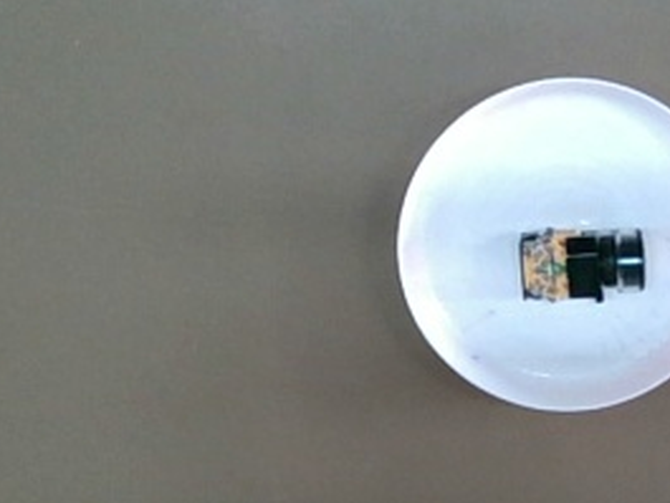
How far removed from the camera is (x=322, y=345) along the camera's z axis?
1.874ft

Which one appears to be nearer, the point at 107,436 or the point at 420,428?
the point at 420,428

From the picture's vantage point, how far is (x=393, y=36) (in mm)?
527

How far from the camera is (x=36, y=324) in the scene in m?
0.600

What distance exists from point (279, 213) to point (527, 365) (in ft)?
0.536

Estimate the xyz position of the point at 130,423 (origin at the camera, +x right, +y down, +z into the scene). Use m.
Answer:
(-0.119, 0.102, 0.603)

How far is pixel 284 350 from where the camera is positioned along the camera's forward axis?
0.576m

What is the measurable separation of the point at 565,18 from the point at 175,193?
235 mm

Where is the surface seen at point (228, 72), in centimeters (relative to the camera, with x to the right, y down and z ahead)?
(-5.5, -9.7, 54.8)

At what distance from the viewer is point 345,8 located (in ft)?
1.735

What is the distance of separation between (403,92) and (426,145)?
1.22 inches

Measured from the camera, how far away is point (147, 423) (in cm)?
60.1

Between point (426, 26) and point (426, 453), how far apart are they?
244 mm

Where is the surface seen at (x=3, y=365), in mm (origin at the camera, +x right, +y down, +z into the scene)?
(-192, 68, 610)

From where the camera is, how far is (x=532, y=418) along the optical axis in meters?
0.557

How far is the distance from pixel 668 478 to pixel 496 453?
0.102 m

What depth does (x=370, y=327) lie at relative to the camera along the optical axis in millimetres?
564

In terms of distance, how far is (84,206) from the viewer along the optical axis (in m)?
0.579

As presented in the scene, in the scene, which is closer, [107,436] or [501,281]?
[501,281]

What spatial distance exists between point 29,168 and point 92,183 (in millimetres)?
36

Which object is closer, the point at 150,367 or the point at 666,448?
the point at 666,448
